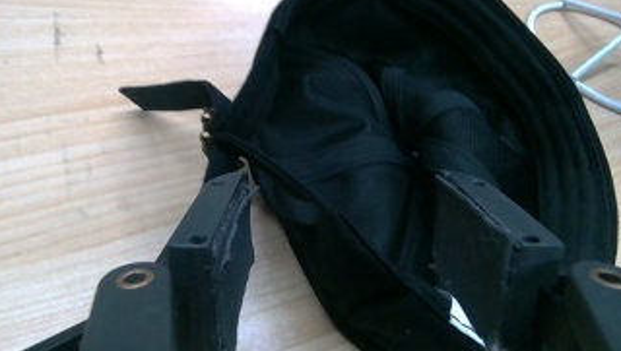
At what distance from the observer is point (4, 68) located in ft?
0.67

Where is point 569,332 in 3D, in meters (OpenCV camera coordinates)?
(0.040, 0.024, 0.065)

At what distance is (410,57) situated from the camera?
21.8 centimetres

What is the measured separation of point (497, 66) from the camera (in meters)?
0.21

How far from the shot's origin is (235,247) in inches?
3.29

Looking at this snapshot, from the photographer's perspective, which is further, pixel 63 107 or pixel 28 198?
pixel 63 107

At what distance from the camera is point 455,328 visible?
0.10 m

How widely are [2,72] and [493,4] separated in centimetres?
24.0

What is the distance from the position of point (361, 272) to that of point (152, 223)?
0.311ft

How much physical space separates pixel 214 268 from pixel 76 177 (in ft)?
0.45

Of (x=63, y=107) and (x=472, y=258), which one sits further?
(x=63, y=107)

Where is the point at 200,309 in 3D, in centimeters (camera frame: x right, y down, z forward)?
(-1.9, 2.3, 7.2)

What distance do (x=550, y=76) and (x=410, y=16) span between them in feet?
0.24

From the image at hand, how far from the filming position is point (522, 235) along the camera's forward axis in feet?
0.24

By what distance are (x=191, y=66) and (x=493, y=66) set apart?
6.21 inches

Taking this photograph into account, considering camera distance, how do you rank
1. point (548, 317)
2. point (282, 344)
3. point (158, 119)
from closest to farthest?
point (548, 317), point (282, 344), point (158, 119)

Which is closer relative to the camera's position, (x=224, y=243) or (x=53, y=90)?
(x=224, y=243)

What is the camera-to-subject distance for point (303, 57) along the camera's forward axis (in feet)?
0.67

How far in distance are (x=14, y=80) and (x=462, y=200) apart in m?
0.22

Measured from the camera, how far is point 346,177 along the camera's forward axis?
18.1 cm

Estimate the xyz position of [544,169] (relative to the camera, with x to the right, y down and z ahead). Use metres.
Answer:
(0.111, -0.003, 0.202)

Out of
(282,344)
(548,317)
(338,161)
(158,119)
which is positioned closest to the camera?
(548,317)

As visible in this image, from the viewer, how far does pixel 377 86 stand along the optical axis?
0.710 feet
